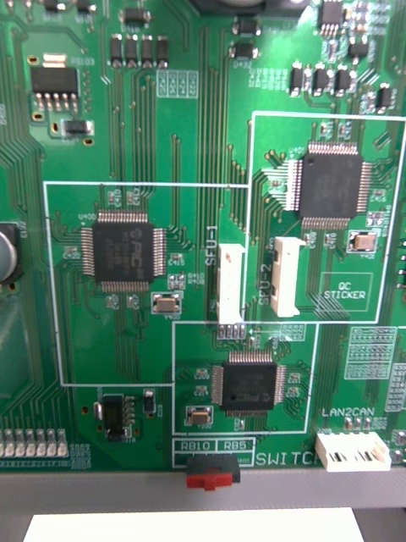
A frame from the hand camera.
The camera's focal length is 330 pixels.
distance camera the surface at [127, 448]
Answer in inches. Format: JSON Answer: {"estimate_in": 2.6}
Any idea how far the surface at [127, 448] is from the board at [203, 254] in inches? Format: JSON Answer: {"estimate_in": 1.6}
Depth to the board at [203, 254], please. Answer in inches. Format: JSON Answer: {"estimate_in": 2.2}
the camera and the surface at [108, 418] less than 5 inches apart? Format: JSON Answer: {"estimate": true}
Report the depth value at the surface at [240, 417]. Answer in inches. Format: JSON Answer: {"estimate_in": 2.5}
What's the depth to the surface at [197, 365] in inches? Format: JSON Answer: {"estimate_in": 2.4}
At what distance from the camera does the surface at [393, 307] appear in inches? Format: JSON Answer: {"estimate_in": 2.4}
